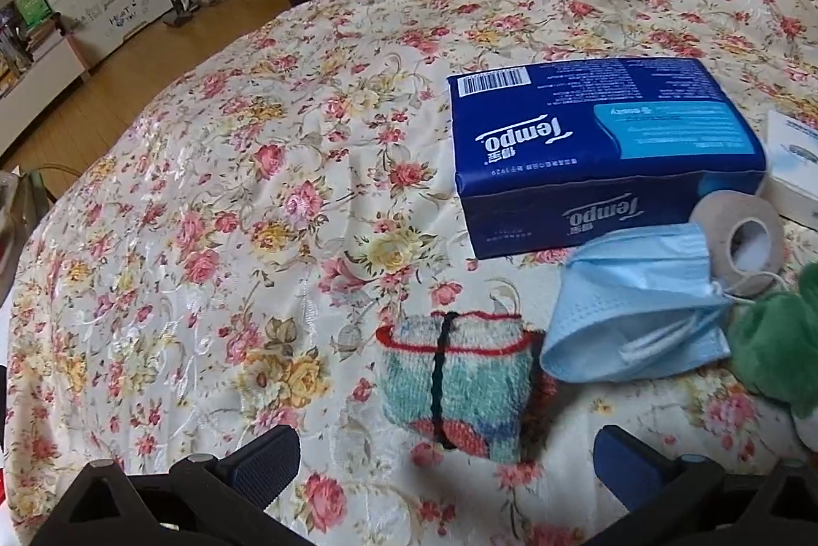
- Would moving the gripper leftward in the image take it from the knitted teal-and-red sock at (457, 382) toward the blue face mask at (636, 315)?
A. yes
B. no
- B
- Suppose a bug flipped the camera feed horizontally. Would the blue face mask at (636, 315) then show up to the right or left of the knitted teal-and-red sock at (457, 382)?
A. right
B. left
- B
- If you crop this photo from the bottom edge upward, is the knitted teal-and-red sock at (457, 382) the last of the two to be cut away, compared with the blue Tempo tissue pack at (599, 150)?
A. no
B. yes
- A
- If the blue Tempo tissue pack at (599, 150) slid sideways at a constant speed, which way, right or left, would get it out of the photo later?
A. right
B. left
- B
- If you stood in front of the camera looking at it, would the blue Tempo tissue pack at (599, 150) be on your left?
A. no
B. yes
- B
